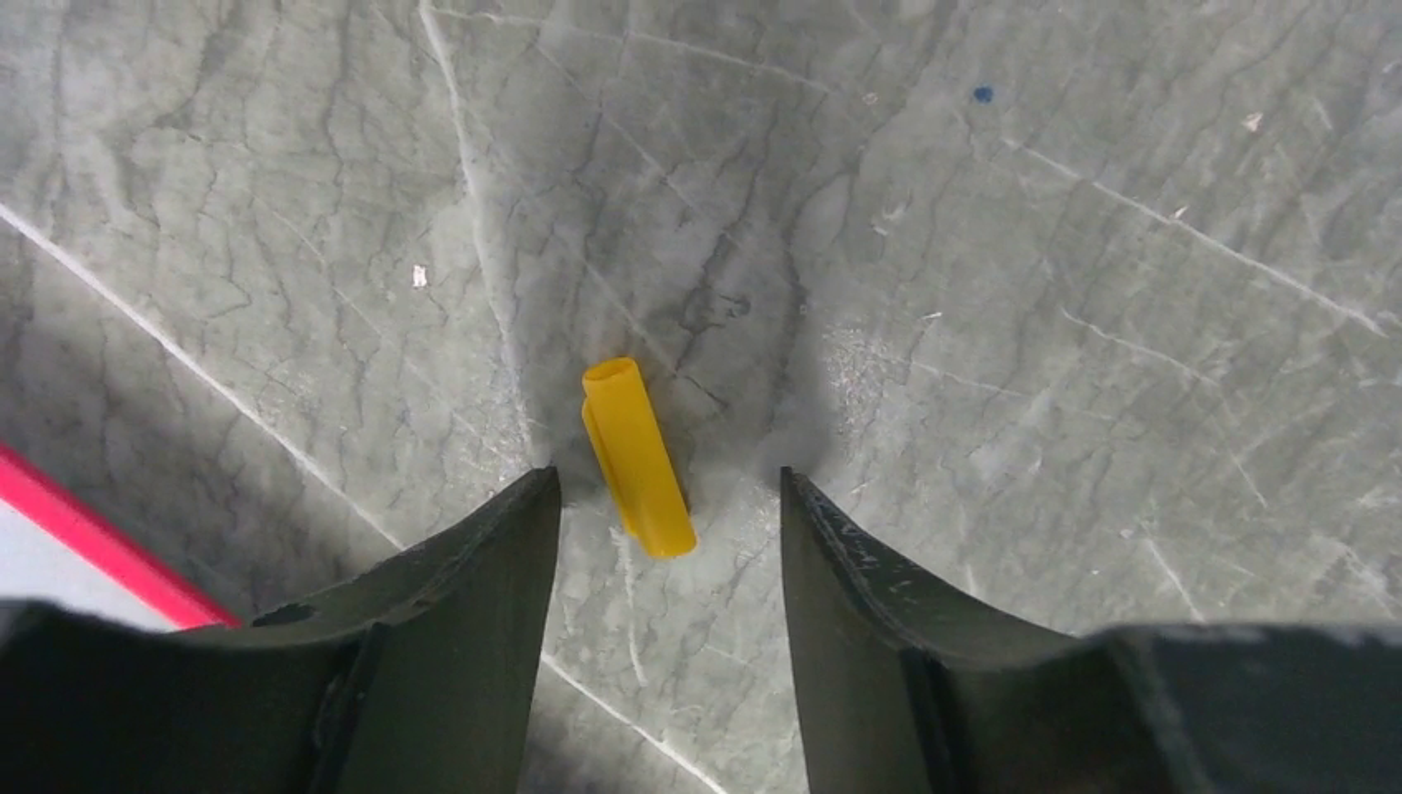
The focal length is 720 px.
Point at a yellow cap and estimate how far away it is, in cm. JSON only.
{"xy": [620, 420], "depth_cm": 13.8}
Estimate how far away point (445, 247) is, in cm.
13.2
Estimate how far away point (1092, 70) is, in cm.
12.0
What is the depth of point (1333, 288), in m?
0.136
